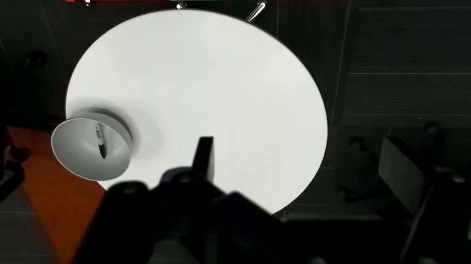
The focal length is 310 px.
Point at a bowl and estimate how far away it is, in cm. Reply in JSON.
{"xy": [78, 148], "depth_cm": 74.2}
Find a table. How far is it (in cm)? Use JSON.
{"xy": [202, 83], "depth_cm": 65.4}
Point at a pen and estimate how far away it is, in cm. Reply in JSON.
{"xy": [101, 142], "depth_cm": 73.5}
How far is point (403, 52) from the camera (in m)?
1.37
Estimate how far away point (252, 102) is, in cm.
67.4
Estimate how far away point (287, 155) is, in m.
0.75
